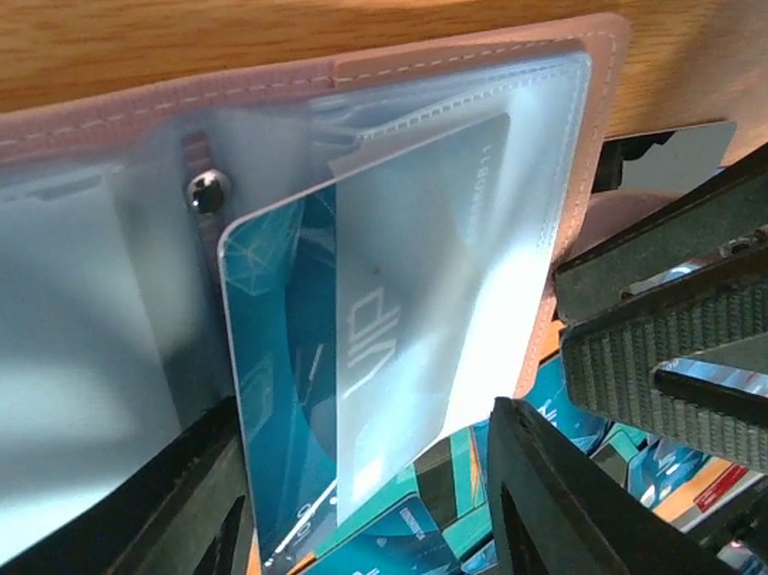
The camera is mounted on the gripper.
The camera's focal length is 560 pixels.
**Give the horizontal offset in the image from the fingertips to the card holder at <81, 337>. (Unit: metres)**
About 0.041 metres left.

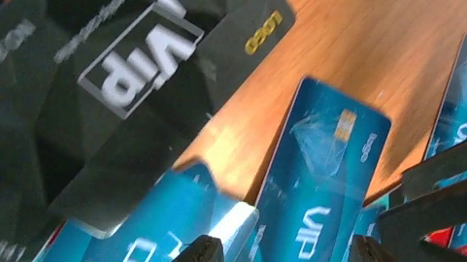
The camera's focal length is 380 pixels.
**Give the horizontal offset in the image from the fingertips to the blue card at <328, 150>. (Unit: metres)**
About 0.016 metres right.

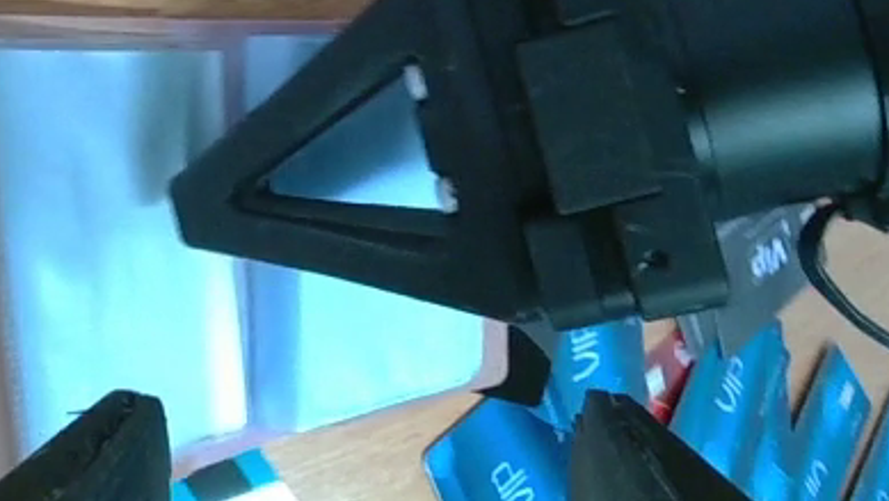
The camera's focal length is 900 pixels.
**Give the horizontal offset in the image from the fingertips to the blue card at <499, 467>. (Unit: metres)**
About 0.039 metres right.

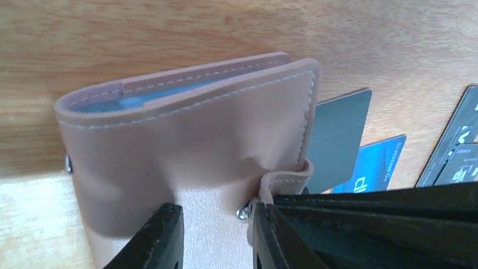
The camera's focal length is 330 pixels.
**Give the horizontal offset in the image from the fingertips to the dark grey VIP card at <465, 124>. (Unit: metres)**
About 0.168 metres right.

